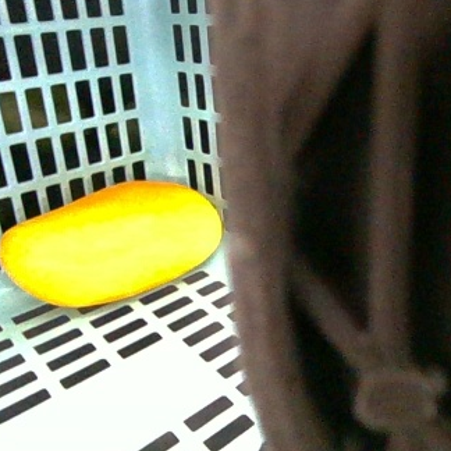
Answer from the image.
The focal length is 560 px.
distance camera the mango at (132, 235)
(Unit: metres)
0.29 m

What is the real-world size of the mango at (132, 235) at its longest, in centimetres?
11 cm

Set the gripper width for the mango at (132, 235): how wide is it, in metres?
0.06 m

